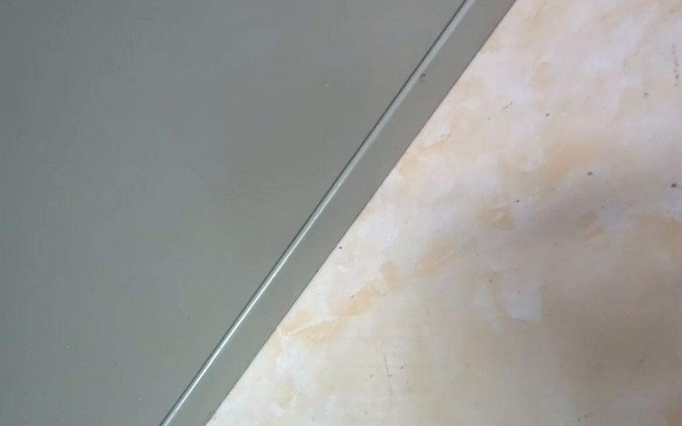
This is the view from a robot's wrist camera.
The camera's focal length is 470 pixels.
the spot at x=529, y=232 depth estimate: 149 millimetres
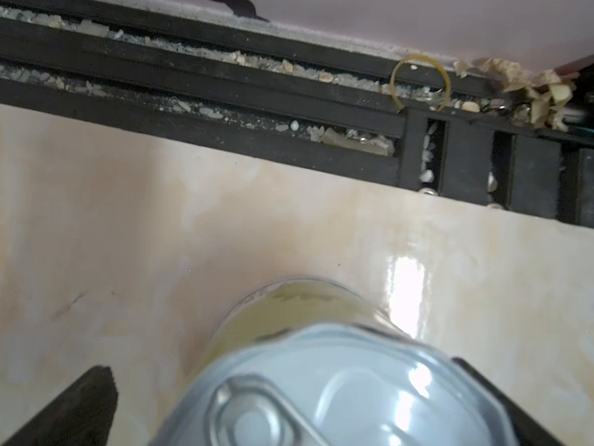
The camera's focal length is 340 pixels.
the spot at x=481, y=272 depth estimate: 130 millimetres
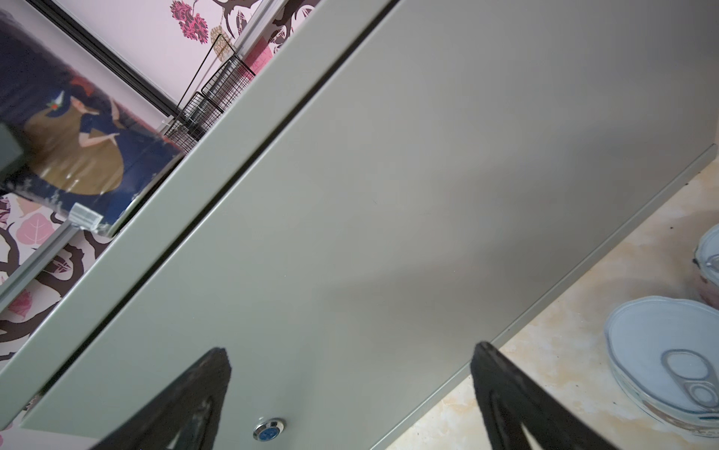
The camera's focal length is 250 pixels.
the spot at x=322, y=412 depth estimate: 240 millimetres
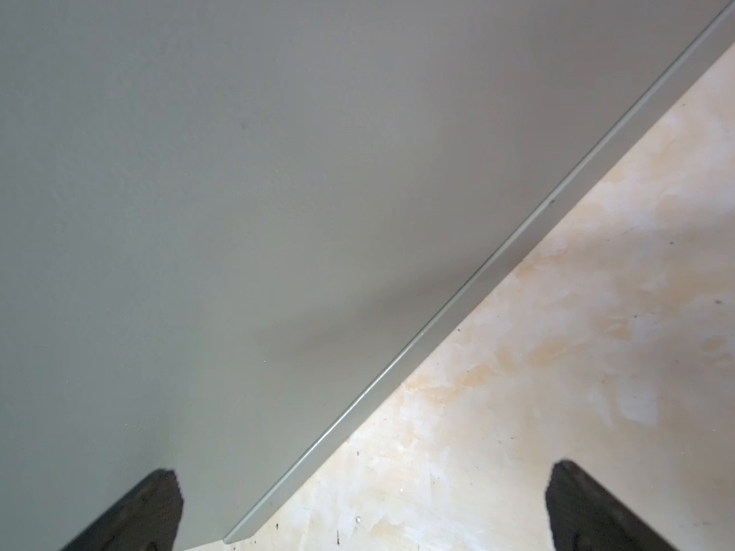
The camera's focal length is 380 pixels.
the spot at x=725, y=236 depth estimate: 141 millimetres
